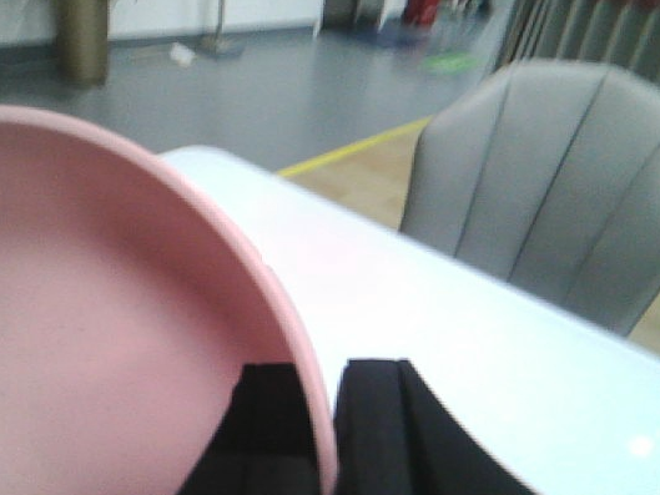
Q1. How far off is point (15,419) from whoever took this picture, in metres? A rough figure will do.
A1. approx. 0.16 m

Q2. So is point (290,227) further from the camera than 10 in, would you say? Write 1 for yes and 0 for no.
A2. 1

